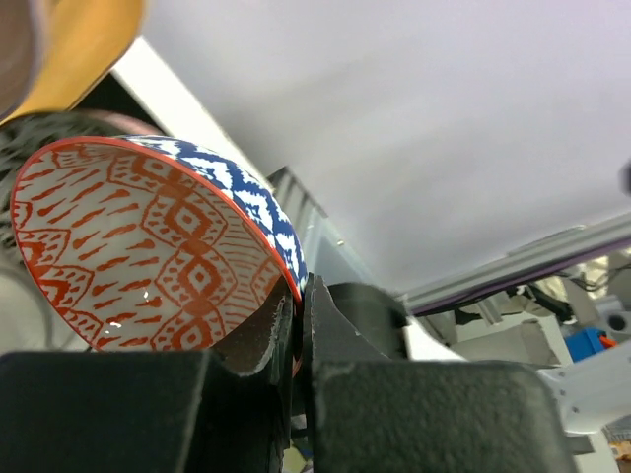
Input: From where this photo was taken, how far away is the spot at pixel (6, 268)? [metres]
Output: 0.200 metres
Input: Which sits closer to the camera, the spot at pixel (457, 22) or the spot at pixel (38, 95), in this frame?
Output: the spot at pixel (38, 95)
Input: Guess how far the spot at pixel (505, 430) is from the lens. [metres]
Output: 0.031 metres
